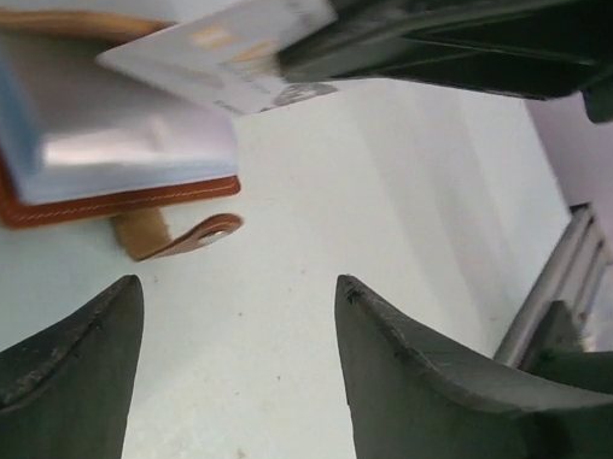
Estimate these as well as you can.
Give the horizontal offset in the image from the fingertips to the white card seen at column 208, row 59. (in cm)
0.8 cm left
